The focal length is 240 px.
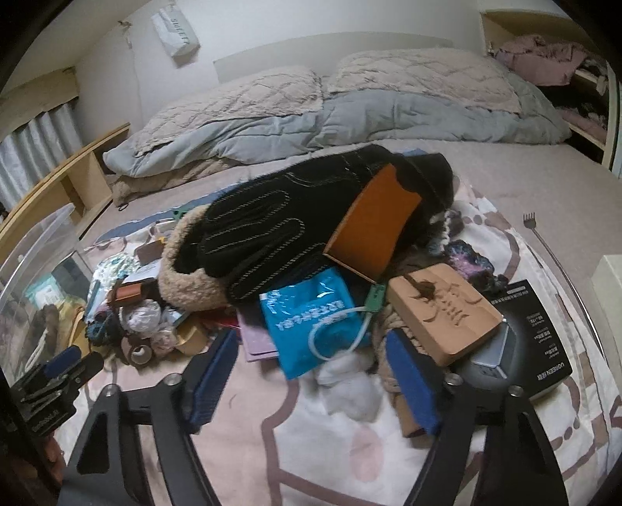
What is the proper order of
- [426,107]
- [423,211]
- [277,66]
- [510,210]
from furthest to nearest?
[277,66] → [426,107] → [510,210] → [423,211]

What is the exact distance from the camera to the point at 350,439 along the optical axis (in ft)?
0.458

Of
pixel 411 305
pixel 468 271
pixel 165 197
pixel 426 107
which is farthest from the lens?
pixel 165 197

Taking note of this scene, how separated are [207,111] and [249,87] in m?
0.154

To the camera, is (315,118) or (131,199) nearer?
(315,118)

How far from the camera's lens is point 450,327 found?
12.6 cm

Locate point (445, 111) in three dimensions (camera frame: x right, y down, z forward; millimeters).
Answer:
(400, -472, 530)

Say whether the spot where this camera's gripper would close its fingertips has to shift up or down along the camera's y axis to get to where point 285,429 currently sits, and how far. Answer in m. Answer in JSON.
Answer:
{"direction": "down", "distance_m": 0.087}

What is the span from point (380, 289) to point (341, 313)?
35mm

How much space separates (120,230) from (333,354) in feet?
2.088

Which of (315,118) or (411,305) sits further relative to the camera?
(315,118)

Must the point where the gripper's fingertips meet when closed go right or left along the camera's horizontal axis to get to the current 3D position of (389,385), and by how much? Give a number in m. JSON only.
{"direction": "right", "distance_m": 0.051}

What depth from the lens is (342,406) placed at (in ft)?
0.515

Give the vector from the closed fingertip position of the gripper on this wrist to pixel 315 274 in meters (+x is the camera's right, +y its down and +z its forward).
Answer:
(0.001, -0.032, 0.050)

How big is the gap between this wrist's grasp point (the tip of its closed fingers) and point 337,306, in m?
0.038

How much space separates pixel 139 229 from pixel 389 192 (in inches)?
21.53

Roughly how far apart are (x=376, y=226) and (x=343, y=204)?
3.6cm

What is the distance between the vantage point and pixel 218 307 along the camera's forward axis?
0.224m

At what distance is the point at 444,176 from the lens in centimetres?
22.3

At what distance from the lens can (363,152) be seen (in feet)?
0.677

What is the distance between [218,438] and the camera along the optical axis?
15.1cm

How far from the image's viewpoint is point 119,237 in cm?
44.5

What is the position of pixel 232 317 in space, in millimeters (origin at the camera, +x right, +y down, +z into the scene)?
(-77, 48, 219)

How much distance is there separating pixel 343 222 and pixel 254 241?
0.071m

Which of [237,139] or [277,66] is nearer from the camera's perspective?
[237,139]

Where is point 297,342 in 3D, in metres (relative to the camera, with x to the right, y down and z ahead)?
(-0.010, 0.049, 0.154)

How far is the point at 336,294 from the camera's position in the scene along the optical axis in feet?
0.558
